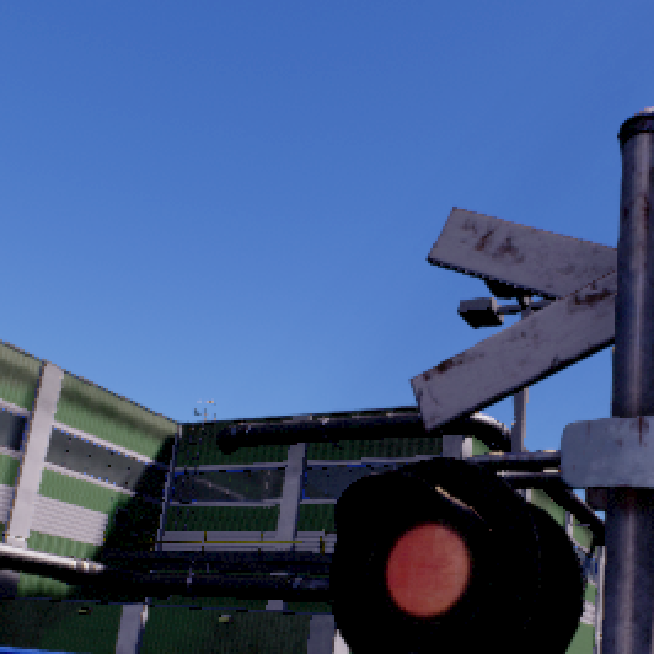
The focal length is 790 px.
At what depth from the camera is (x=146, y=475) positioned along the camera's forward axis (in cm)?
3987

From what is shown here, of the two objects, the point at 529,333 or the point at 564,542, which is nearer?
the point at 564,542

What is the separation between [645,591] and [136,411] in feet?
129

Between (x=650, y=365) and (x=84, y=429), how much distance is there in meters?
37.0

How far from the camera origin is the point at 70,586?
115 feet

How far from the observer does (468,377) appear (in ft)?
10.1

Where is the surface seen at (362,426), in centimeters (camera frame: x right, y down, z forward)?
(163, 437, 3390)

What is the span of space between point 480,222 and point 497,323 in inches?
453

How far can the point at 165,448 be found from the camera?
41081 mm

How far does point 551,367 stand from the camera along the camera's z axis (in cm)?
289

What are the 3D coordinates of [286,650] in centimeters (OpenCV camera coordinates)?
(-131, 1021, 2386)

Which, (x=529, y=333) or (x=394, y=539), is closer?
(x=394, y=539)

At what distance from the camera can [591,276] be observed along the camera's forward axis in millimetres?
3011

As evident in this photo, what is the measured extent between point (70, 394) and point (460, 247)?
117 ft

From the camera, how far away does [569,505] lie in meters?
40.1

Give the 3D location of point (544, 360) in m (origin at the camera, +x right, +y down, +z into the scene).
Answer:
(0.83, 0.13, 2.92)

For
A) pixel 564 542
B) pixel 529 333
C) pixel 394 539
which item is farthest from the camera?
pixel 529 333

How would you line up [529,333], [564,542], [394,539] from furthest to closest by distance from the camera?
[529,333], [564,542], [394,539]

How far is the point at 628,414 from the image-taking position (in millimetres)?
2460

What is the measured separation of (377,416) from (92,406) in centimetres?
1327

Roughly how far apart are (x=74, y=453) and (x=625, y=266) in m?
36.6

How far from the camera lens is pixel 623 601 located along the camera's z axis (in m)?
2.20
